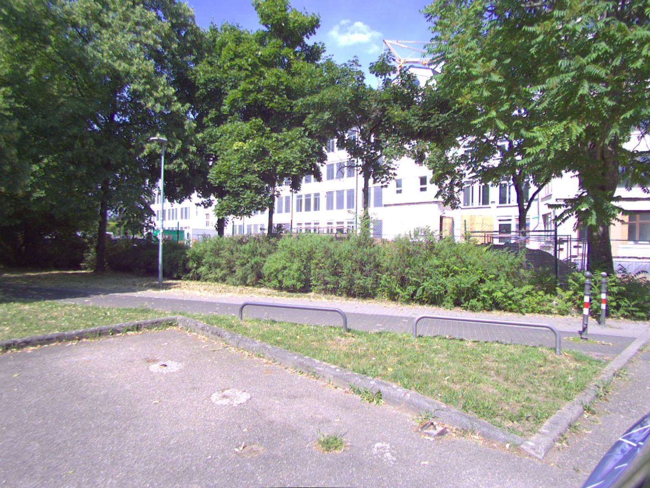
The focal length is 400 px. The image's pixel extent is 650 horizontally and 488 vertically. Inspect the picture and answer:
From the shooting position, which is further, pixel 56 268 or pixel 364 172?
pixel 56 268

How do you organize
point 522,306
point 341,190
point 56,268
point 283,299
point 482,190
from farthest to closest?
1. point 341,190
2. point 482,190
3. point 56,268
4. point 283,299
5. point 522,306

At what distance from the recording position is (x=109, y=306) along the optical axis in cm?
833

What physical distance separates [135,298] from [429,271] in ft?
24.2

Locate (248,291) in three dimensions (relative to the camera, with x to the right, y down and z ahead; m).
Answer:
(-2.20, 1.32, 11.56)

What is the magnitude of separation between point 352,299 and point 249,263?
3.62 meters

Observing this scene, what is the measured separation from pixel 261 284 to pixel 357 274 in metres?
3.48

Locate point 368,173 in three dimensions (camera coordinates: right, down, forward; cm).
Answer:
(133, -208, 1250)

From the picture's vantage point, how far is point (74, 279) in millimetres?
13864

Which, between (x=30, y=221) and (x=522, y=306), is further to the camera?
(x=30, y=221)

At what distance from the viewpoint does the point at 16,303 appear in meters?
8.71

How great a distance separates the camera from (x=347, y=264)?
10.6 meters

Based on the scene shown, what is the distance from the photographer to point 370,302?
10.3m

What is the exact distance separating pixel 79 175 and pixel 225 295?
6295 mm

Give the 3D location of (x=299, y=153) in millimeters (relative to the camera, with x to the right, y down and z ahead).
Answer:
(-803, -2706, 12479)

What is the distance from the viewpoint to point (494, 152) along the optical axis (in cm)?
1223

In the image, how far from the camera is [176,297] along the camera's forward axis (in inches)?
409

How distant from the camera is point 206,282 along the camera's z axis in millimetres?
13210

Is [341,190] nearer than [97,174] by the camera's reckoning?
No

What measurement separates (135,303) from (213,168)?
5.55m

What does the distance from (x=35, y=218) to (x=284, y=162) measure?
13138 millimetres

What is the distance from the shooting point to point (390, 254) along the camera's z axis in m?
10.8

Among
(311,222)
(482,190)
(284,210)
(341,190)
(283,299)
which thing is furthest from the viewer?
(284,210)
